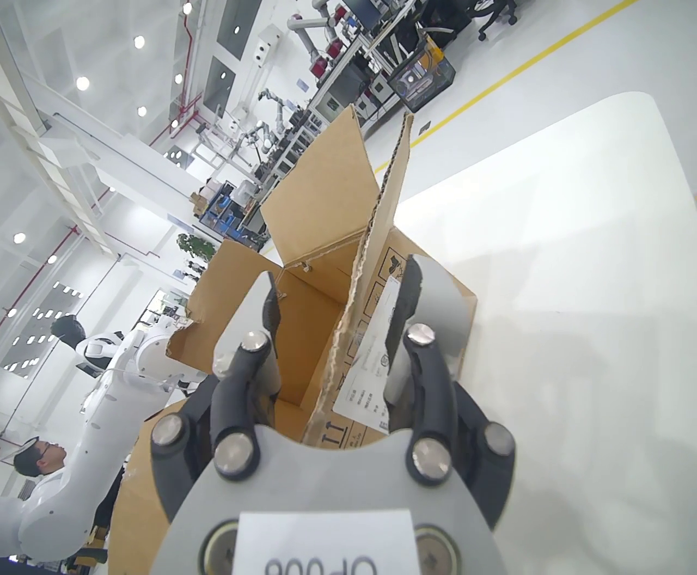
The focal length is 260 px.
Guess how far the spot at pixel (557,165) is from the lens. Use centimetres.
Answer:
about 31.2 cm
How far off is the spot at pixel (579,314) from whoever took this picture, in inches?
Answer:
about 8.8 in
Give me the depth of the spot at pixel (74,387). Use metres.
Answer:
about 4.566 m
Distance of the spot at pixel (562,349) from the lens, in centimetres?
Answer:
about 22.2 cm
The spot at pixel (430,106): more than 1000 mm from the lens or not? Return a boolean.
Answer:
true
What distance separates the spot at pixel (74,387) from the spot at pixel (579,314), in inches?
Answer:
about 275.7 in
